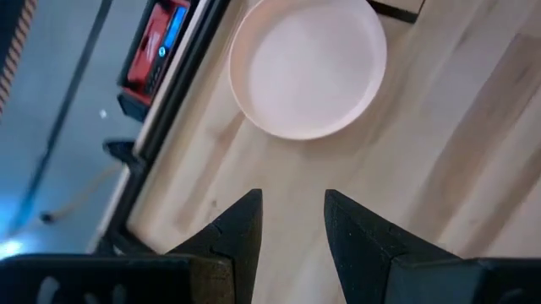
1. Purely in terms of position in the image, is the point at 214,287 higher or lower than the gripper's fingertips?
The point at 214,287 is lower in the image.
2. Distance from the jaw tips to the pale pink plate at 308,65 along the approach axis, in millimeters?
Around 258 millimeters forward.
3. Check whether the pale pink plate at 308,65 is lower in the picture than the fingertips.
No.
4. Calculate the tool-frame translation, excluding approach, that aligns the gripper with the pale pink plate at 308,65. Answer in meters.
The gripper should go 0.034 meters right and 0.043 meters up.
